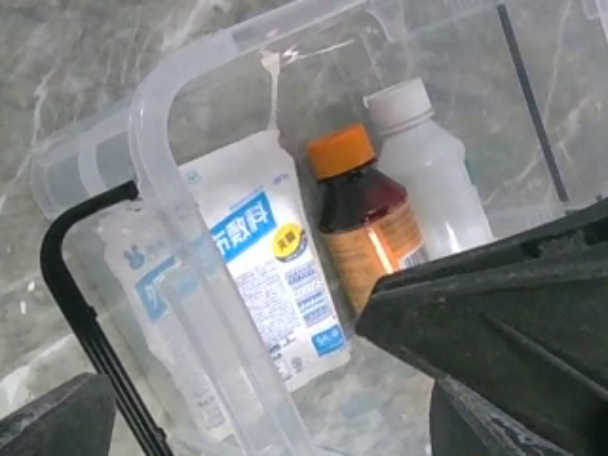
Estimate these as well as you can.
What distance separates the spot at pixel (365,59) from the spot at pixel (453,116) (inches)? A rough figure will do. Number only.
3
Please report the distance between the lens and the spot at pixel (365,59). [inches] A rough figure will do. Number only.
16
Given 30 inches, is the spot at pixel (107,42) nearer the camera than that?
Yes.
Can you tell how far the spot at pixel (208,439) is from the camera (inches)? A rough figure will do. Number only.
13
